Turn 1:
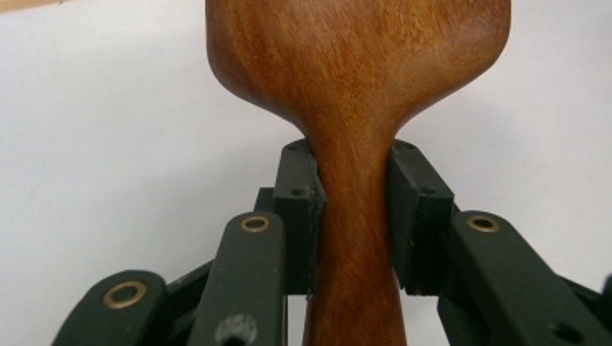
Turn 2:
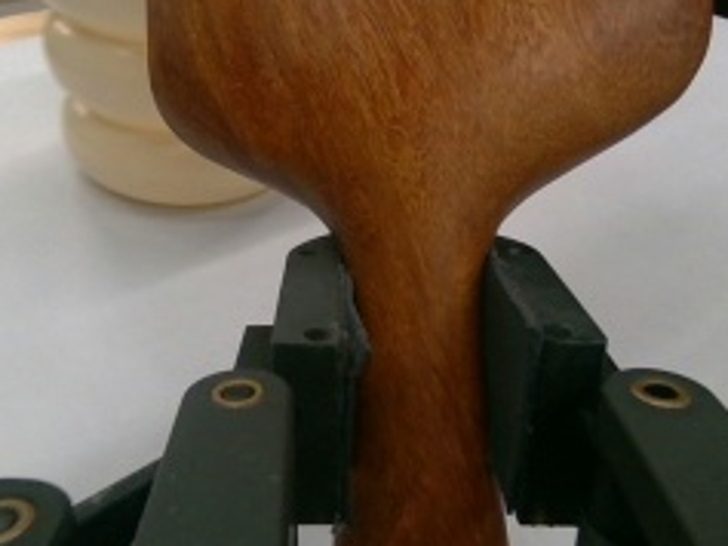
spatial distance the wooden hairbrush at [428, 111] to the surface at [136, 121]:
18.2 cm
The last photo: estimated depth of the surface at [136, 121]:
23.6 cm
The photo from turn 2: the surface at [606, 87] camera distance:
8.5 cm
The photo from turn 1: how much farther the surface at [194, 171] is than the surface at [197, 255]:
3.0 cm
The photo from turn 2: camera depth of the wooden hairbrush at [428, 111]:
8.1 cm
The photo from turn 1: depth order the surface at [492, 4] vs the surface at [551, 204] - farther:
the surface at [551, 204]
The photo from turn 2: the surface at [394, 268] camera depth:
8.1 cm
